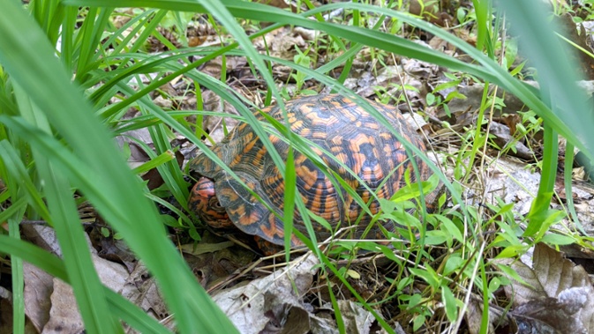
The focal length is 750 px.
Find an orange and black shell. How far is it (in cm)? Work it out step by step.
Position in the image: (312, 182)
Opposite edges: (190, 198), (421, 140)
Size in pixels = √((421 - 190)² + (198 - 140)²) = 238 px
Actual size ≈ 12.5 cm
Distance = focal length · actual size / size in pixels = 750 · 12.5 / 238 = 39.4 cm
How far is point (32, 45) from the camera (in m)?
0.204
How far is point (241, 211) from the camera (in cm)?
38.1
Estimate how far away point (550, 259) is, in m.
0.344
